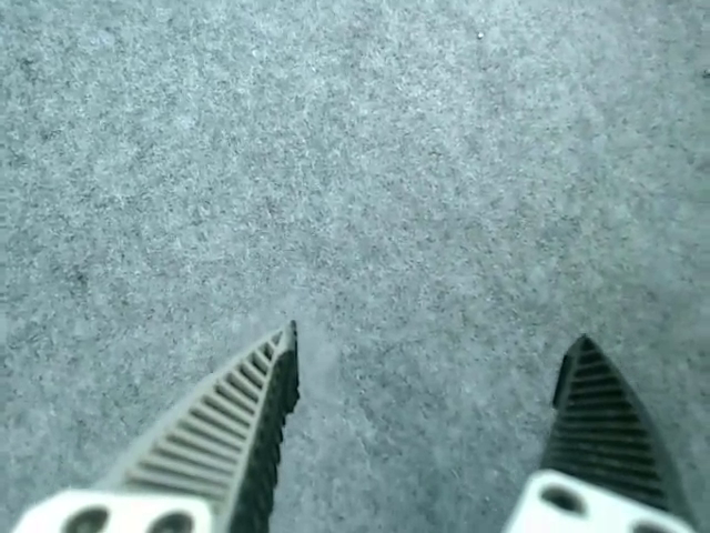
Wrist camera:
i need the depth for the spot at (122, 182)
A. 41.2 centimeters
B. 19.7 centimeters

B. 19.7 centimeters

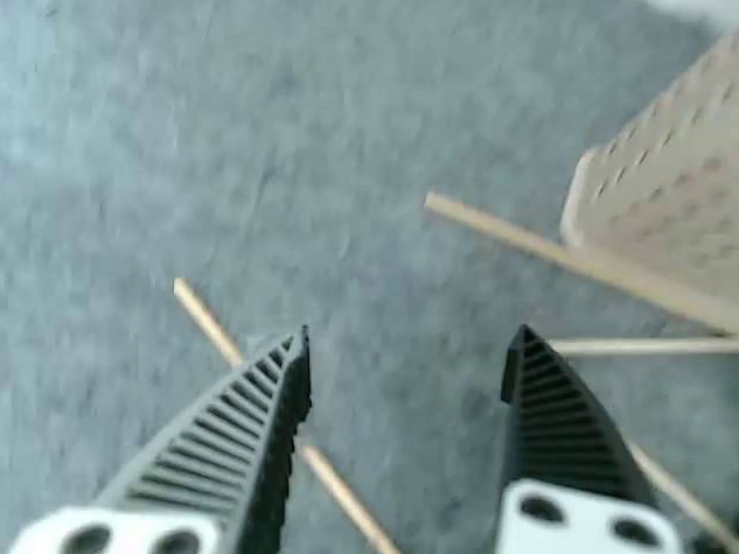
i need the depth for the spot at (613, 188)
A. 25.4 centimeters
B. 44.0 centimeters

A. 25.4 centimeters

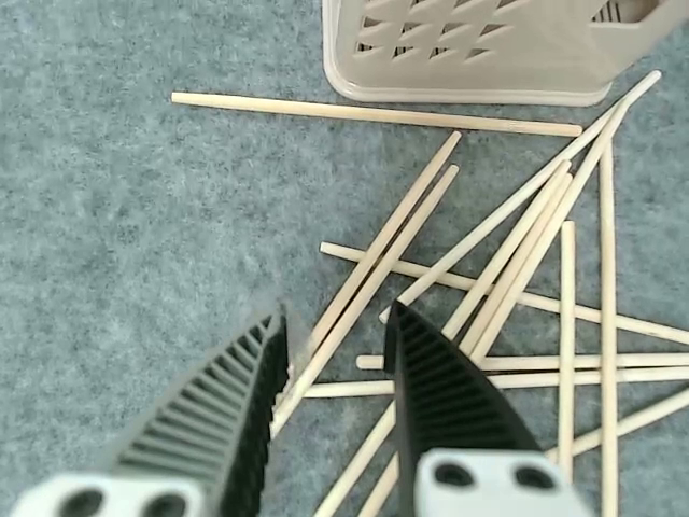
i need the depth for the chopsticks at (506, 280)
A. 13.9 centimeters
B. 21.2 centimeters
C. 32.4 centimeters

B. 21.2 centimeters

